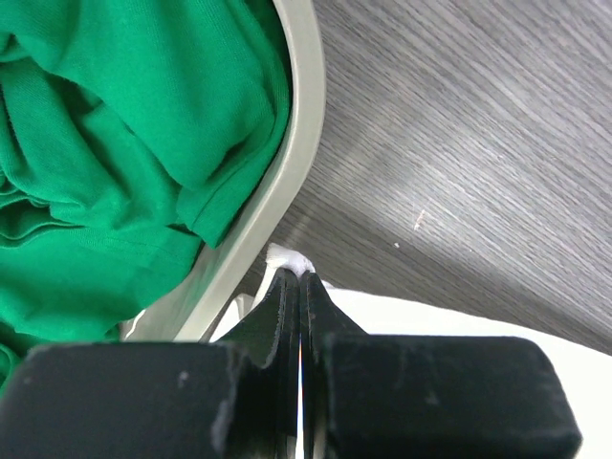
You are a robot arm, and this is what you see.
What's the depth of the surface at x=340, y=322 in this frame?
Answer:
90mm or so.
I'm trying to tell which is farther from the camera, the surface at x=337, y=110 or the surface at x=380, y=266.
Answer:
That would be the surface at x=380, y=266.
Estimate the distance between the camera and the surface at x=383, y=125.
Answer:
165mm from the camera.
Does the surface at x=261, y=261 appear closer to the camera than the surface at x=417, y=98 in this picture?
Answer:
Nope.
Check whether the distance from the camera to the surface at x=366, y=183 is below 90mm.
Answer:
Nope.
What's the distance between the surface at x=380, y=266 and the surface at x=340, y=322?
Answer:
Looks like 115mm.
